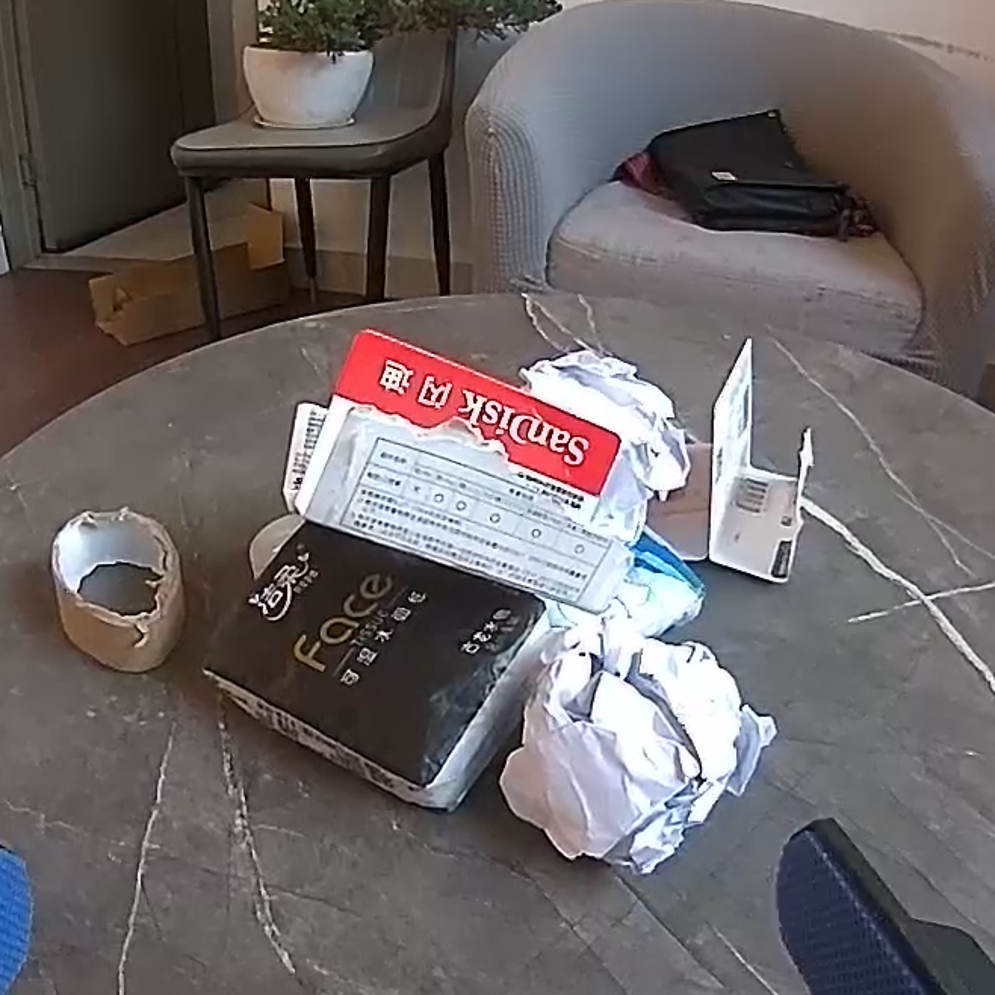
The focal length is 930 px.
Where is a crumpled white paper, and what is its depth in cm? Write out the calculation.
Position in the image: (632, 741)
Endpoints: (528, 698), (725, 796)
Size in pixels = √((725 - 528)² + (796 - 698)²) = 220 px
Actual size ≈ 4.6 cm
Distance from the camera = focal length · actual size / size in pixels = 930 · 4.6 / 220 = 19.4 cm
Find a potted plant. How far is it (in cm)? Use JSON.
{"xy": [321, 49], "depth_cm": 129.0}
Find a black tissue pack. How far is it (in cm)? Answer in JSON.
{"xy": [383, 667], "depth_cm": 20.8}
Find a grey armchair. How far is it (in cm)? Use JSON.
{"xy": [737, 269], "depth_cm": 102.4}
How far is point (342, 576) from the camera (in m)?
0.23
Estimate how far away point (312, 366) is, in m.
0.41
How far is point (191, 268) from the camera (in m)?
1.88
